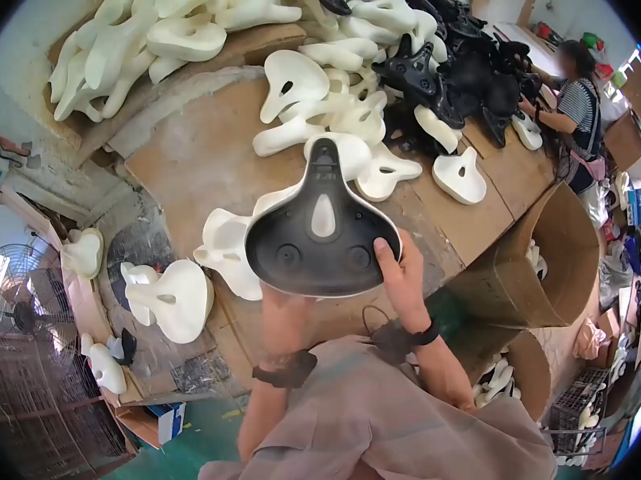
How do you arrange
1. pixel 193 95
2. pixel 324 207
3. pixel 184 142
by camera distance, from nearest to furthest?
1. pixel 324 207
2. pixel 193 95
3. pixel 184 142

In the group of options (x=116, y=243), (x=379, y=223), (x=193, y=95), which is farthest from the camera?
(x=116, y=243)

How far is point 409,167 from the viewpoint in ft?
2.622

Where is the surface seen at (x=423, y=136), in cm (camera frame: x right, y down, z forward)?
(39.9, -39.9, 83.1)

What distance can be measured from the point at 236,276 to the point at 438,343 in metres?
0.507

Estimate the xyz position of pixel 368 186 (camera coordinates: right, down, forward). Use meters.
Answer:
(0.157, -0.173, 0.774)

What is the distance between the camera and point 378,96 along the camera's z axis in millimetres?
779

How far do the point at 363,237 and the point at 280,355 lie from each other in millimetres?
214

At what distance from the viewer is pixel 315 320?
27.62 inches

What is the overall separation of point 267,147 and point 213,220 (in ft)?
0.895

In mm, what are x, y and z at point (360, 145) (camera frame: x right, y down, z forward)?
(120, -283, 695)

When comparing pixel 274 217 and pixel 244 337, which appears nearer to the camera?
pixel 274 217

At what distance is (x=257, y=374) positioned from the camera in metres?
0.344

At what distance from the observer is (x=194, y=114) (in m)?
0.630

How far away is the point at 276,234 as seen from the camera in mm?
353

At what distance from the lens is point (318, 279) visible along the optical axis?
1.146 feet

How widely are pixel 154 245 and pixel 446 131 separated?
111.5cm

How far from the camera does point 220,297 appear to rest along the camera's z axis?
2.348ft

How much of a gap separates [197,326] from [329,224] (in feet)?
1.525

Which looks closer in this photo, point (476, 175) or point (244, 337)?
point (244, 337)

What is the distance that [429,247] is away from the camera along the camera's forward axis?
766mm

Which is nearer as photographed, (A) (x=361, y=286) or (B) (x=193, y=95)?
(A) (x=361, y=286)

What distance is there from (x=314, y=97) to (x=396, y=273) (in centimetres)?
63.1
